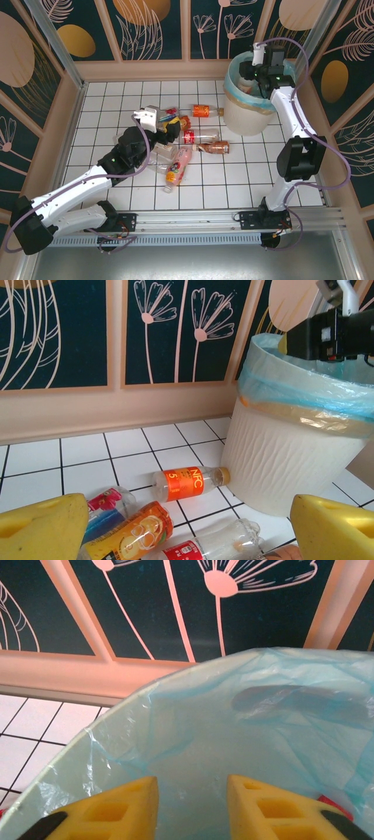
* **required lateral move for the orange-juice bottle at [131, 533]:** Left
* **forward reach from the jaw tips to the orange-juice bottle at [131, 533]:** 15.2 cm
